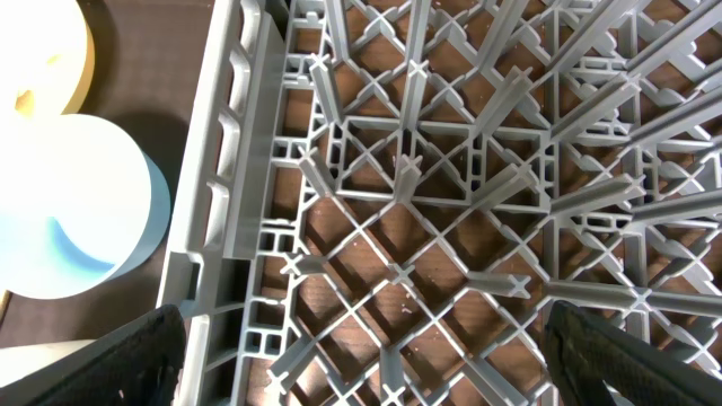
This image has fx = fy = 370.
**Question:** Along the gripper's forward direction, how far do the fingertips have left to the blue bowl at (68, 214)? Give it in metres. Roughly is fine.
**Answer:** 0.17 metres

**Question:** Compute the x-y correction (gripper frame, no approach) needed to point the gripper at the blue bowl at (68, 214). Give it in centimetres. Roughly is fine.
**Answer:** left 22 centimetres; down 5 centimetres

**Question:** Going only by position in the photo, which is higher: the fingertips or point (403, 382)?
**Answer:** the fingertips

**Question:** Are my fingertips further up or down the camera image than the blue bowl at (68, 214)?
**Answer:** down

